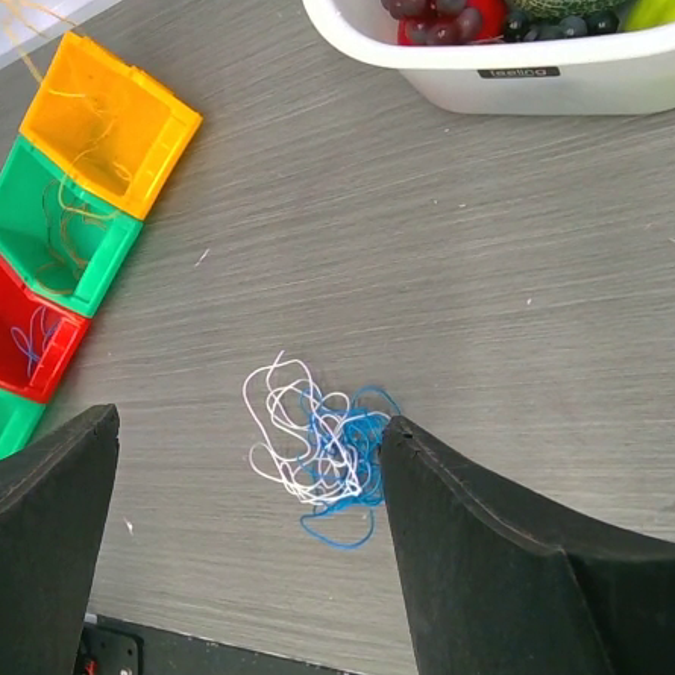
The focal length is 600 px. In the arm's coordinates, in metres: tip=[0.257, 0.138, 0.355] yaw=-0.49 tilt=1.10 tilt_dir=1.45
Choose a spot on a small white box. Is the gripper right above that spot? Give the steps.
Small white box: pixel (654, 70)
Where the gripper would land: (520, 424)
Offset right in the picture ≈ 0.092 m
Offset up in the picture ≈ 0.192 m
Picture right, in the arm's axes = (cos(yaw), sin(yaw)) = (cos(-0.49), sin(-0.49)) = (0.882, -0.471)
Picture up, in the arm's axes = (-sin(yaw), cos(yaw)) = (0.471, 0.882)
Move = offset right × picture right + offset up × picture up = 0.092 × (0.882, -0.471) + 0.192 × (0.471, 0.882) = (0.172, 0.126) m
Goal = tip + move = (0.257, 0.138) + (0.172, 0.126) = (0.429, 0.264) m
Distance to move = √(0.172² + 0.126²) = 0.213 m
Lined up (within 0.02 m)? 0.213 ≥ 0.02, so no
